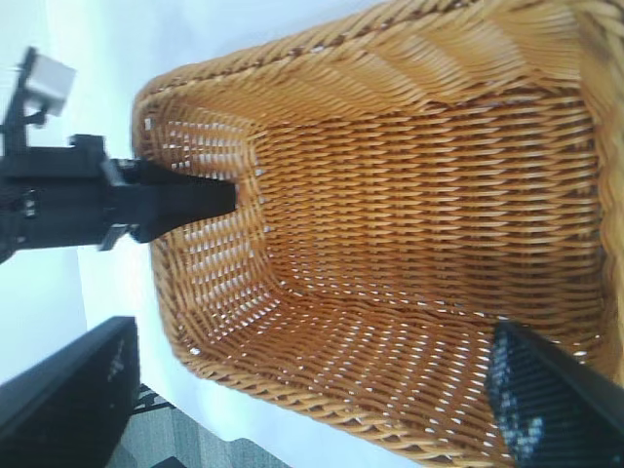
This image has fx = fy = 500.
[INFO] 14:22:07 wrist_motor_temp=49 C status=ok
Judging from the image, how far is the empty basket @ <409, 223> from the spot at pixel <224, 353>? Round it. Tell me briefly.

Straight line: 14 cm.

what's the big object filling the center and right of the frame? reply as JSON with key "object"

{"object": "wicker basket"}

Am I right that the spot at pixel <171, 332> is closer to the camera than the spot at pixel <472, 177>, or not? True or false?

False.

Work out whether the spot at pixel <405, 77> or the spot at pixel <531, 52> is the more distant one. Answer in a sentence.

That's the spot at pixel <405, 77>.

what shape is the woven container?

It's roughly rectangular with rounded corners.

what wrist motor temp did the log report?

49 C

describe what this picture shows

A wrist camera view of an empty brown wicker basket on a light surface, with a black gripper part reaching over its left rim and blurry dark fingers at the lower corners.

If I'm looking through this camera, how far away is the empty basket @ <409, 223>? Round it. Tell me briefly.

29 cm or so.

